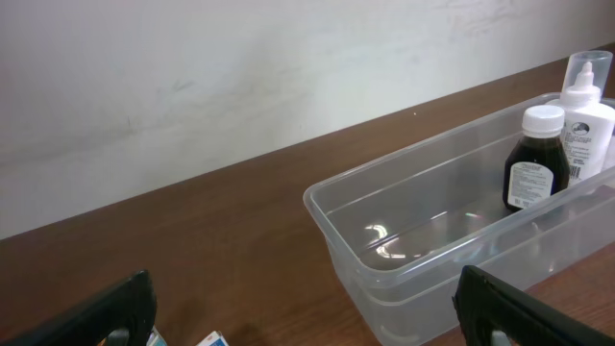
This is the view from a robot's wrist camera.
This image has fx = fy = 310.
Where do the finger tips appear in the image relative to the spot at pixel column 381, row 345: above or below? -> Above.
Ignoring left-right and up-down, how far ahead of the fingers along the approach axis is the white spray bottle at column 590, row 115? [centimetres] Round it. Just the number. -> 22
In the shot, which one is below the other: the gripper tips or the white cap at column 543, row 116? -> The gripper tips.
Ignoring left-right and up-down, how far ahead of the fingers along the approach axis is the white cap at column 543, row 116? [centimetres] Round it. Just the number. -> 20
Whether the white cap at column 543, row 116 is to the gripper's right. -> Yep.
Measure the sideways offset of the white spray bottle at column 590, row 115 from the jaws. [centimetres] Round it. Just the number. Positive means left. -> -27
